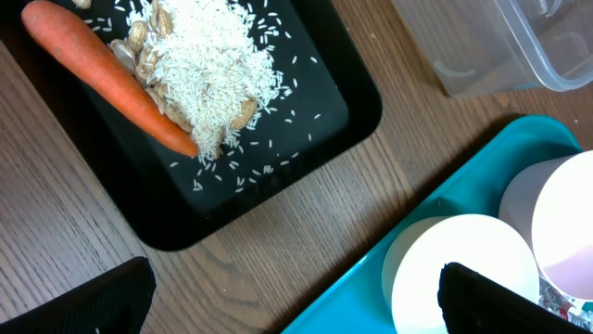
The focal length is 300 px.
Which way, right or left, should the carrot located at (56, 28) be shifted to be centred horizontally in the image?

right

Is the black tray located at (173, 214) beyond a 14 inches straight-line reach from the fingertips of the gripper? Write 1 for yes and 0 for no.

0

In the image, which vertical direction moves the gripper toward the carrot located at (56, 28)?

up

